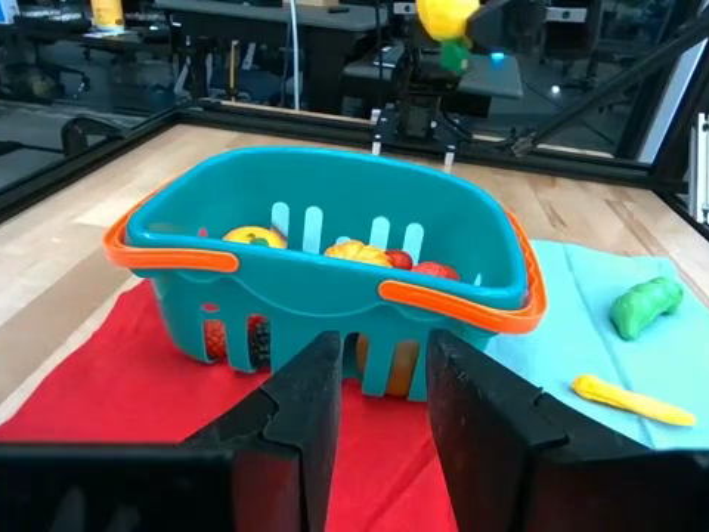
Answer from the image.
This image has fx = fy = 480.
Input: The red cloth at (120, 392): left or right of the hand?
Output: It's left for the red cloth at (120, 392).
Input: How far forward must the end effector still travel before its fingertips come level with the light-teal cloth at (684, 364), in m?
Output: 0.209 m more.
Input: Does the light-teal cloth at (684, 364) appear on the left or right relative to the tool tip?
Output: The light-teal cloth at (684, 364)? right.
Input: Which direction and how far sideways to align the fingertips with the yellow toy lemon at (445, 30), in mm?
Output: Looks like 68 mm to the right.
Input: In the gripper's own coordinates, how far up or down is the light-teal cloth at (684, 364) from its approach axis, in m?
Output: Go 0.128 m down.
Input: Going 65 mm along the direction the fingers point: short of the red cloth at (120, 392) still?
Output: Yep
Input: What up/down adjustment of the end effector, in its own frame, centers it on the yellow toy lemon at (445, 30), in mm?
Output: Move 105 mm up.
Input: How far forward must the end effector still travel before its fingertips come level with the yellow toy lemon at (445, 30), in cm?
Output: 31.1 cm or so.
